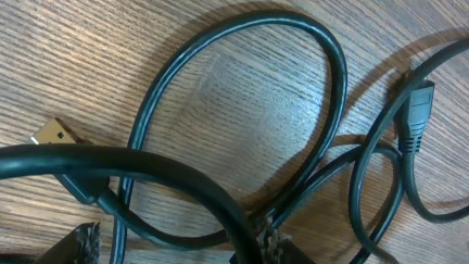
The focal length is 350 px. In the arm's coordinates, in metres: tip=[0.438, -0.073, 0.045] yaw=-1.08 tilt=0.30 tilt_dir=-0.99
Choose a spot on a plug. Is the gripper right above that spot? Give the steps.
Plug: at (413, 117)
Spot straight below the gripper: (141, 149)
Gap right in the picture ≈ 0.136 m
Gap up in the picture ≈ 0.000 m
Picture right, in the arm's axes = (cos(yaw), sin(yaw)) = (cos(-1.08), sin(-1.08)) = (0.471, -0.882)
Picture up, in the arm's axes = (-sin(yaw), cos(yaw)) = (0.882, 0.471)
Move = gap right * picture right + gap up * picture up = 0.136 * (0.471, -0.882) + 0.000 * (0.882, 0.471) = (0.064, -0.120) m
New position = tip + move = (0.438, -0.073) + (0.064, -0.120) = (0.502, -0.193) m
Length of the move = sqrt(0.064^2 + (-0.120)^2) = 0.136 m
Lined up (within 0.02 m)? 0.136 >= 0.02, so no
